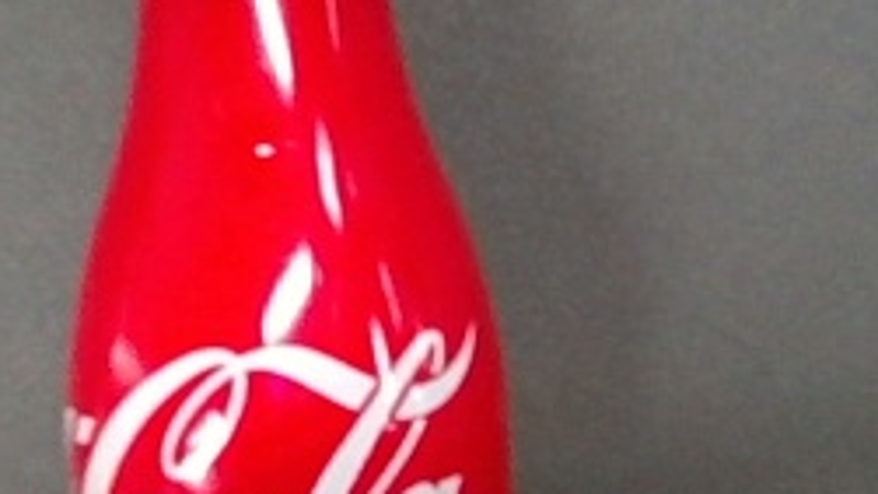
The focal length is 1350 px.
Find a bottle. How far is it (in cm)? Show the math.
Location: (285, 422)
Edge pixels: (73, 402), (502, 383)
Size in pixels = sqrt((502 - 73)^2 + (402 - 383)^2) = 429 px
True size ≈ 4.7 cm
Distance = focal length * true size / size in pixels = 1350 * 4.7 / 429 = 14.8 cm
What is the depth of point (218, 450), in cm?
13.6
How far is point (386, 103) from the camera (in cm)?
14.6
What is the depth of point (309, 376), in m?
0.136
